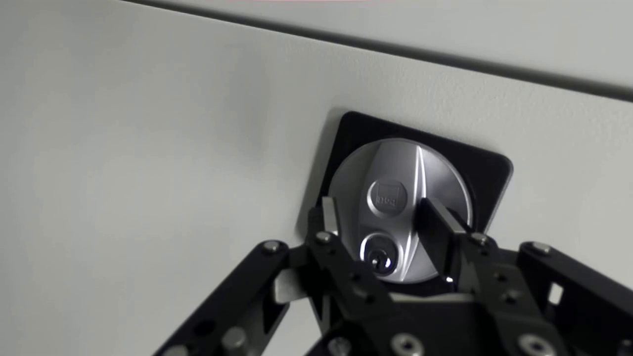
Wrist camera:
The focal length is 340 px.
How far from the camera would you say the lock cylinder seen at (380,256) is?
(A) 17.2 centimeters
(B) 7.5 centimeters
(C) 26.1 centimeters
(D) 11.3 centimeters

(A)

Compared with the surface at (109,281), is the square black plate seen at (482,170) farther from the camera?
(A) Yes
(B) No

(B)

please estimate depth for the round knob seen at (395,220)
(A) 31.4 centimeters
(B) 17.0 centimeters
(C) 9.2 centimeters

(B)

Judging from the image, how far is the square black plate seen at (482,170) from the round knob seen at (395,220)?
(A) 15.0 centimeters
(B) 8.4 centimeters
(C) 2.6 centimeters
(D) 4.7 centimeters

(D)

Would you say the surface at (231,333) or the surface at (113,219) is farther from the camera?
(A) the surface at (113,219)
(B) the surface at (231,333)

(A)

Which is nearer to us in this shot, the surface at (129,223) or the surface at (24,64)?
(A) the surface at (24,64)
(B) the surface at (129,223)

(B)

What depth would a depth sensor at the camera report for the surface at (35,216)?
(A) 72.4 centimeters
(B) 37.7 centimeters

(B)

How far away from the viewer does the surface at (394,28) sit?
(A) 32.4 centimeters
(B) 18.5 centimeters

(B)

